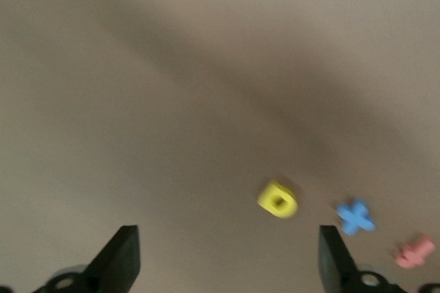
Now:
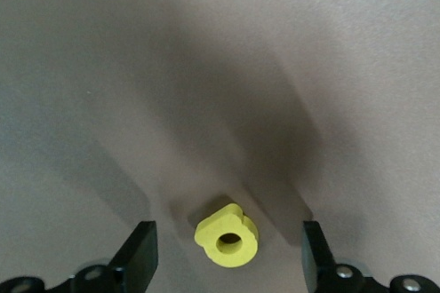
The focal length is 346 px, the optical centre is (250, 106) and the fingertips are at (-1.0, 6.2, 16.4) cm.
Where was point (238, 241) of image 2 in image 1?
[284, 202]
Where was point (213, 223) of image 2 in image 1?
[266, 193]
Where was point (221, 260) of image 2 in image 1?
[276, 213]
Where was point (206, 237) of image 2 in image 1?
[263, 200]
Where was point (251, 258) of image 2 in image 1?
[294, 213]
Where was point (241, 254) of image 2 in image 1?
[287, 210]
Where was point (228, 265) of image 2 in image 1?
[281, 217]
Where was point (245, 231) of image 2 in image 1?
[285, 195]
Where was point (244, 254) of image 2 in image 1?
[288, 208]
